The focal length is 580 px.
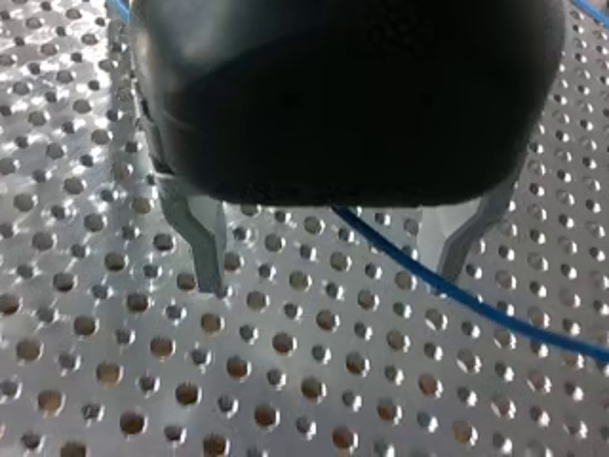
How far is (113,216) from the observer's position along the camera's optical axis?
23.1 centimetres

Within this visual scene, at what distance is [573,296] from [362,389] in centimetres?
10.7

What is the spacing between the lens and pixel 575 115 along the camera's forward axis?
318 millimetres

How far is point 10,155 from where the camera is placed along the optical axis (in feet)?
0.781

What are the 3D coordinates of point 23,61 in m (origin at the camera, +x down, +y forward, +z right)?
(-0.077, 0.267, -0.130)

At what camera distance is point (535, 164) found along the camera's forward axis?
294 millimetres

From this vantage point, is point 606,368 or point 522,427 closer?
point 522,427

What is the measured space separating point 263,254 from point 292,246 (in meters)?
0.013

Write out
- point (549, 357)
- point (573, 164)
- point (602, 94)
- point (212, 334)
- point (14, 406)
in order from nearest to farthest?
point (14, 406) < point (212, 334) < point (549, 357) < point (573, 164) < point (602, 94)

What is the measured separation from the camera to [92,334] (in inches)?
8.05

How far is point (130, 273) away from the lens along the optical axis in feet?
0.719

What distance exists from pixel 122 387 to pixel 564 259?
0.637 ft

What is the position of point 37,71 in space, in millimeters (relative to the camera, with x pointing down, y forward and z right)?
(-73, 268, -124)

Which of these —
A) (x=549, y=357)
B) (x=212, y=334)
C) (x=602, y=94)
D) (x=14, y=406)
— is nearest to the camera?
(x=14, y=406)

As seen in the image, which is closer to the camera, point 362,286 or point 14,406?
point 14,406

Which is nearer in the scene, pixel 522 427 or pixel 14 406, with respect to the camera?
pixel 14 406

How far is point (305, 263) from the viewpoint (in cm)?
23.6

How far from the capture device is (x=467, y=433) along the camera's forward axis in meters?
0.210

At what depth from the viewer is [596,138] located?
12.23 inches

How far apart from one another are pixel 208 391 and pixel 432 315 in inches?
3.76

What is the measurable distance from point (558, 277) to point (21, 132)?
0.240 m

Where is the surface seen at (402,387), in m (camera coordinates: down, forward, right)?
(0.059, 0.215, 0.036)

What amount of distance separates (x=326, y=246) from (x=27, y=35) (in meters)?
0.177
